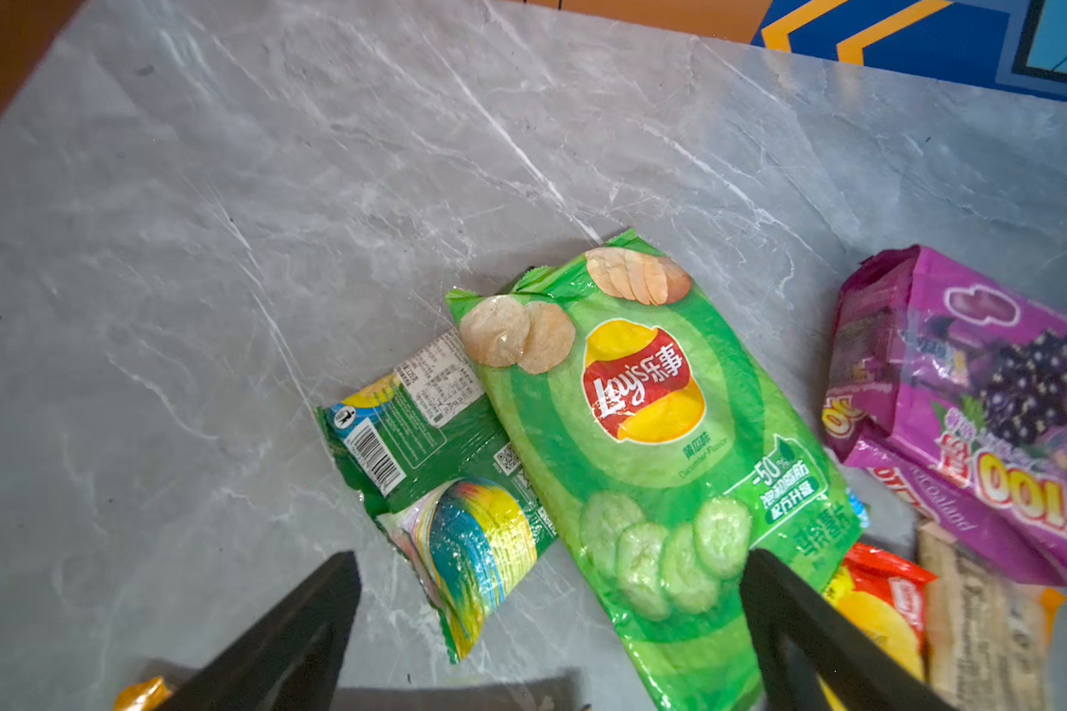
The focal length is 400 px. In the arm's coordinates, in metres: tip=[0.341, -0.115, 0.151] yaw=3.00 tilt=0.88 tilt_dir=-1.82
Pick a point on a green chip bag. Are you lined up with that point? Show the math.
Green chip bag: at (680, 469)
Spot straight below the gripper: (516, 553)
Error right in the image ≈ 0.084 m
Error up in the image ≈ 0.036 m
Image right, in the arm's axes = (cos(yaw), sin(yaw)) = (cos(3.00), sin(3.00)) = (-0.990, 0.141)
Image up, in the arm's axes = (-sin(yaw), cos(yaw)) = (-0.141, -0.990)
Move = error right × image right + error up × image up = 0.084 × (-0.990, 0.141) + 0.036 × (-0.141, -0.990) = (-0.088, -0.024) m
New position = tip + move = (0.341, -0.115) + (-0.088, -0.024) = (0.253, -0.139) m
Distance to move = √((-0.088)² + (-0.024)²) = 0.091 m
Lined up (within 0.02 m)? 0.091 ≥ 0.02, so no
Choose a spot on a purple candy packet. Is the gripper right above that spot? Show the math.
Purple candy packet: at (983, 394)
Spot straight below the gripper: (516, 553)
Error right in the image ≈ 0.243 m
Error up in the image ≈ 0.070 m
Image right, in the arm's axes = (cos(yaw), sin(yaw)) = (cos(3.00), sin(3.00)) = (-0.990, 0.141)
Image up, in the arm's axes = (-sin(yaw), cos(yaw)) = (-0.141, -0.990)
Move = error right × image right + error up × image up = 0.243 × (-0.990, 0.141) + 0.070 × (-0.141, -0.990) = (-0.250, -0.035) m
New position = tip + move = (0.341, -0.115) + (-0.250, -0.035) = (0.091, -0.150) m
Distance to move = √((-0.250)² + (-0.035)²) = 0.252 m
Lined up (within 0.02 m)? 0.252 ≥ 0.02, so no
